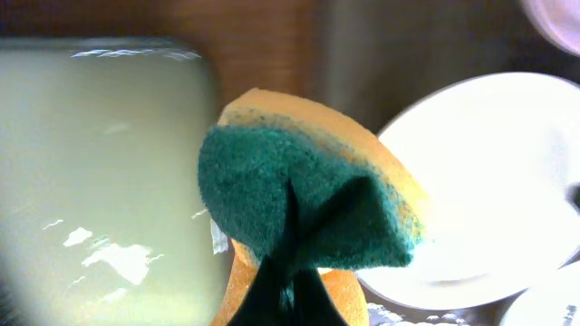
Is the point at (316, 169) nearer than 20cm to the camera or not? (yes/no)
Yes.
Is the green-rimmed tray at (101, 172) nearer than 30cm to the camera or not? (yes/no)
Yes.
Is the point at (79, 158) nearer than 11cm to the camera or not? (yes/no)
No.
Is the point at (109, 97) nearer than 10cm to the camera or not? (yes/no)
No.
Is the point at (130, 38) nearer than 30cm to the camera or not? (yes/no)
Yes.
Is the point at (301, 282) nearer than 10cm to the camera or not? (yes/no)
Yes.
